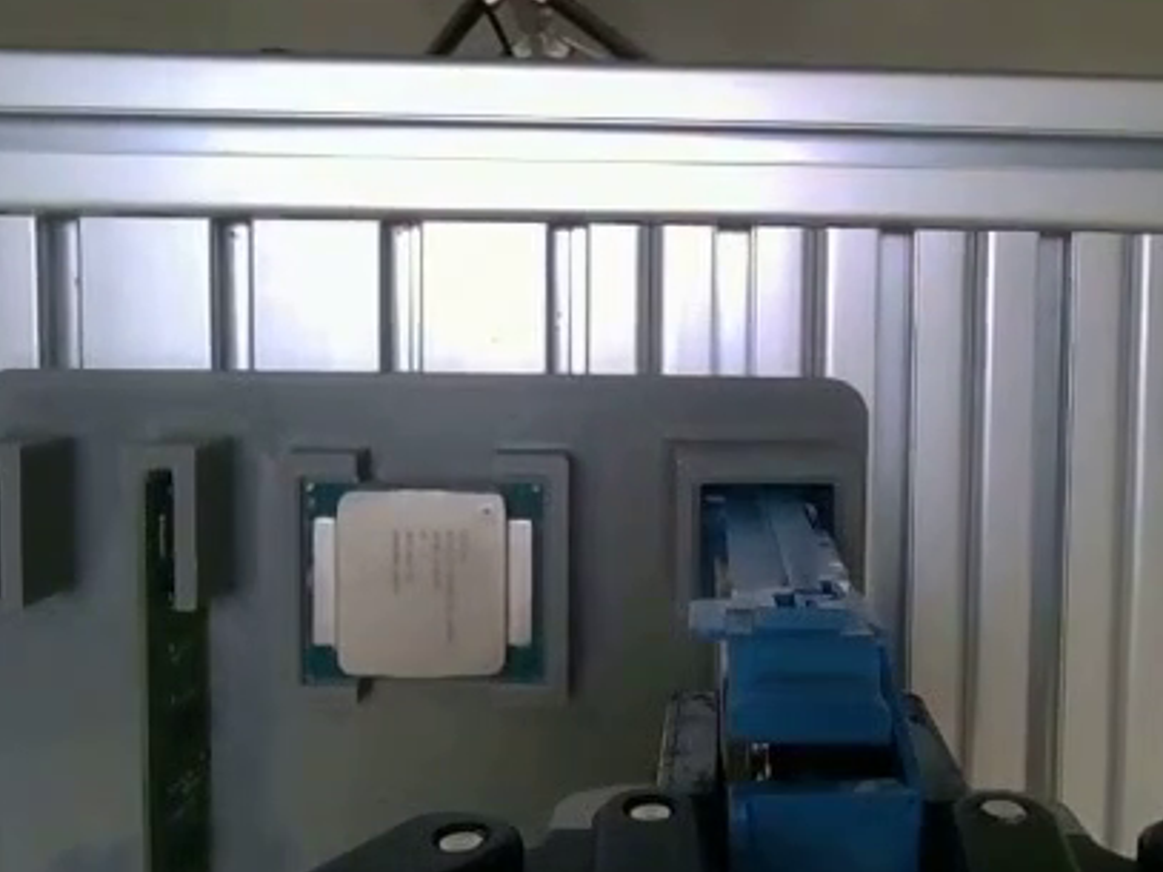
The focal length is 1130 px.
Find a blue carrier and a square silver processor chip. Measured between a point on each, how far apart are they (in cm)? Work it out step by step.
Blue carrier: pixel (807, 727), depth ≈ 12.1 cm
Square silver processor chip: pixel (424, 584), depth ≈ 24.7 cm
Gap in the image plane ≈ 7.4 cm
Depth gap = 24.7 - 12.1 = 12.6 cm
Straight-line distance = √(gap in the image plane² + depth gap²) = √(7.4² + 12.6²) = 14.6 cm
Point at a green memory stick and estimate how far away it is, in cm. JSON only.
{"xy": [172, 727], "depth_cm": 24.6}
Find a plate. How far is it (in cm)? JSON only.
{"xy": [87, 770], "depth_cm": 25.6}
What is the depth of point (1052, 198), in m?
0.279
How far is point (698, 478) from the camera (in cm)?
23.7
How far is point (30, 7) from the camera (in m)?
1.036
